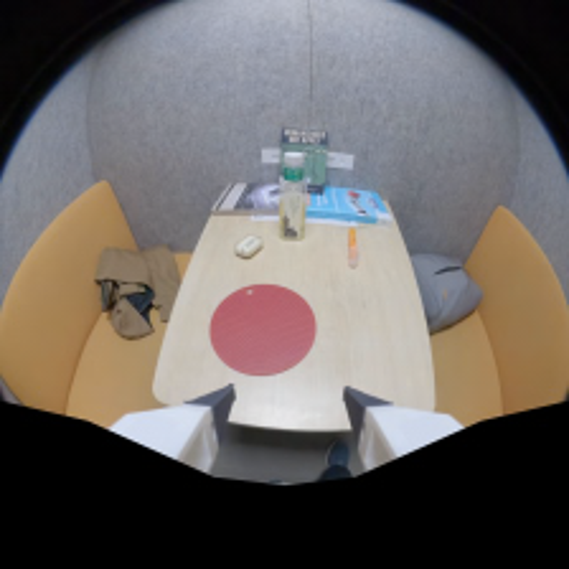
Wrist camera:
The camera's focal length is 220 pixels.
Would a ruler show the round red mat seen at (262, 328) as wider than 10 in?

no

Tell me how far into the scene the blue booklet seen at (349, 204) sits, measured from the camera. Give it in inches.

Approximately 23.7 in.

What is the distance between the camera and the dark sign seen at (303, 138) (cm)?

About 55.1 cm from the camera.

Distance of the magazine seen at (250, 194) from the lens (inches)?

I'd estimate 25.5 in.

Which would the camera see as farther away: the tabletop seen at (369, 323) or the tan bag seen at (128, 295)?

That would be the tan bag.

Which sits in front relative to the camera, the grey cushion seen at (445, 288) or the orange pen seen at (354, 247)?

The orange pen sits closer.

